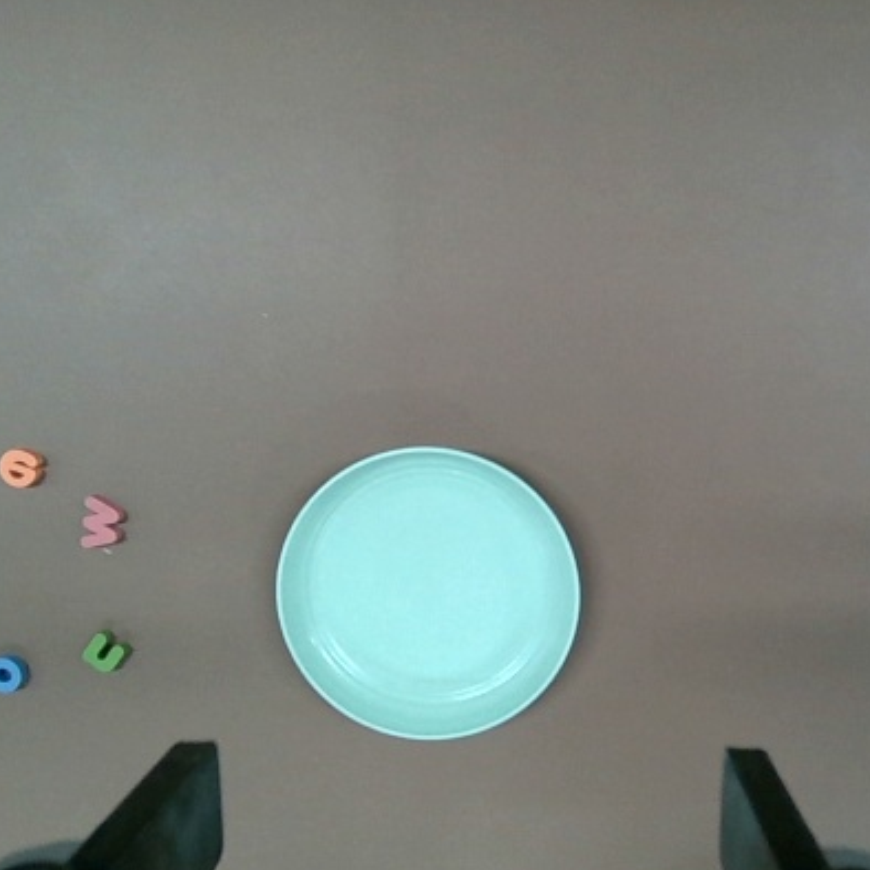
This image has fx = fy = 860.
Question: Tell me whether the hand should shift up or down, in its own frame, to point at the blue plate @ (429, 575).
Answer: Shift down.

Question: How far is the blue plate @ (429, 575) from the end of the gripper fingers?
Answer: 417 mm away.

